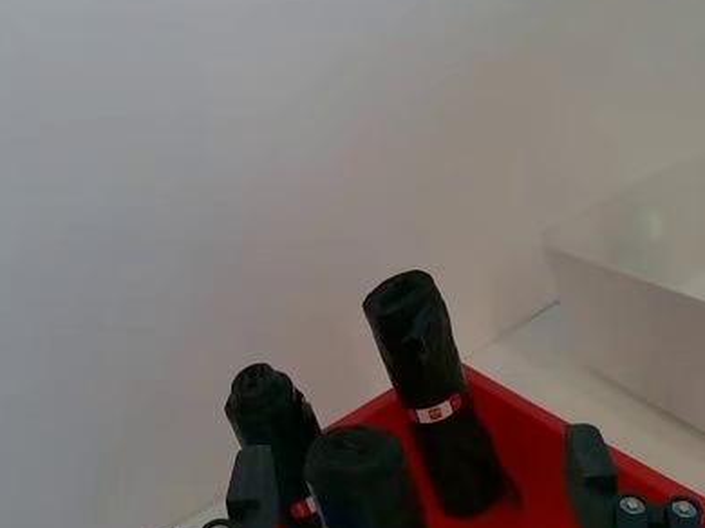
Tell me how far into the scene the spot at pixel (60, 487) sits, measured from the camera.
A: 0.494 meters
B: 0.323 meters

A

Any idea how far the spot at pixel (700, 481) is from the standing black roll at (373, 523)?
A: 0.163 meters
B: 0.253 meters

B

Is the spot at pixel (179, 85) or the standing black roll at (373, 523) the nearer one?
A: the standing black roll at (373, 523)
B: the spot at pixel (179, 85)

A

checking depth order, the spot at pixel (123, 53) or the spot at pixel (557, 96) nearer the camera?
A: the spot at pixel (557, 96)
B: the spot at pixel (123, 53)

B

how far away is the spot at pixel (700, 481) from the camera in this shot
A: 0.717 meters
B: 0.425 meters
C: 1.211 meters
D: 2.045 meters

B

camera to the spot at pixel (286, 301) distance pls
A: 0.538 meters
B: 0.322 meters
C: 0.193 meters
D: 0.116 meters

A

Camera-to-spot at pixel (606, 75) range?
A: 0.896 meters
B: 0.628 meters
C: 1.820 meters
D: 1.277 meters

B

